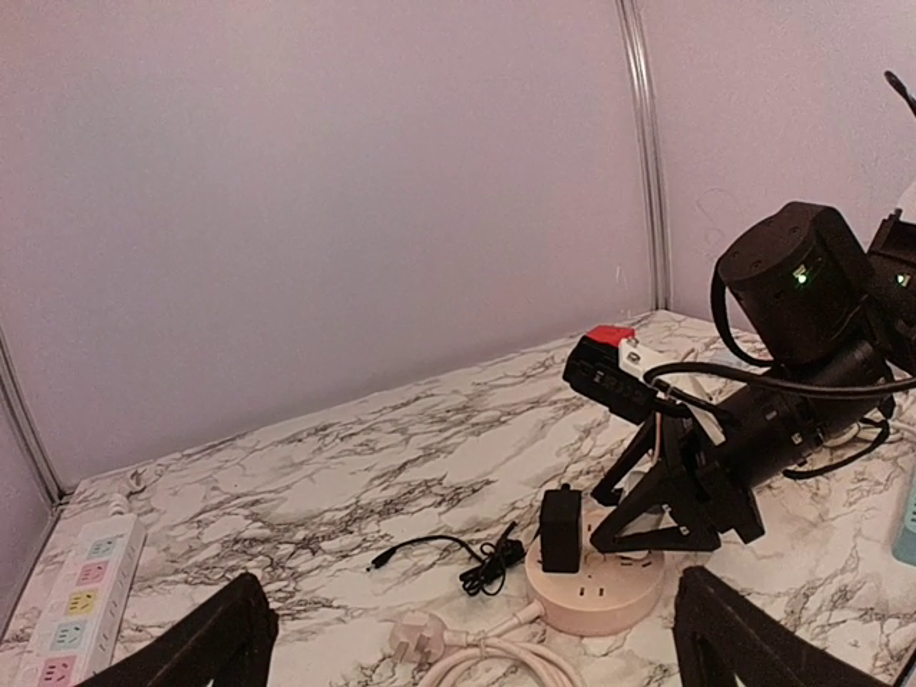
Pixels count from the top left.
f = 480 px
**To touch the black adapter at (x=561, y=507) and then the white power strip at (x=88, y=586), should the gripper travel to the left or right?**
left

**A vertical partition drawn in the image halfway between the white power strip at (x=88, y=586) and the black adapter at (x=561, y=507) splits the picture in two. Which part holds the white power strip at (x=88, y=586): right or left?**
left

